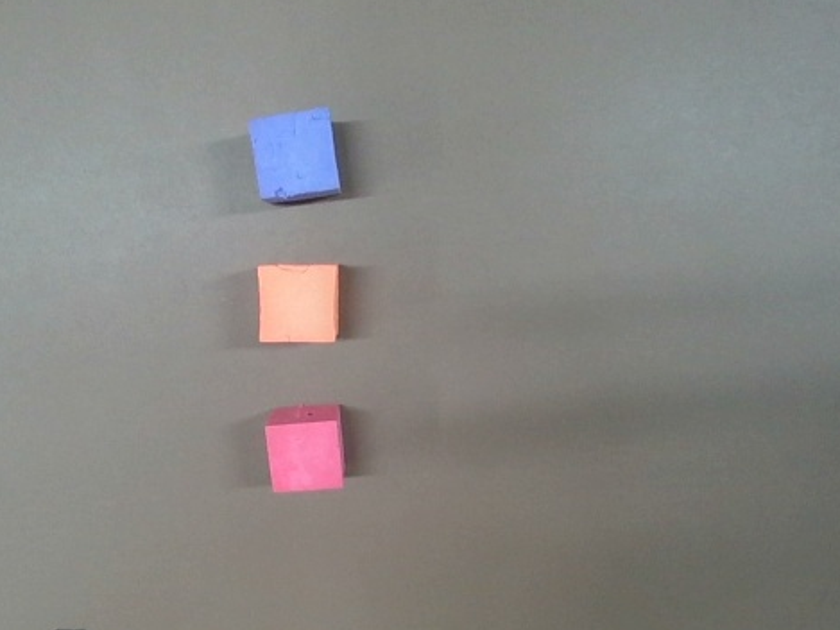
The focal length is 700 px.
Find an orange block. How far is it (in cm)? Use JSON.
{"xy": [294, 290], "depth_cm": 55.3}
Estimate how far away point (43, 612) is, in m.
0.680
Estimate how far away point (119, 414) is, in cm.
63.1
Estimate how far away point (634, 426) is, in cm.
62.3
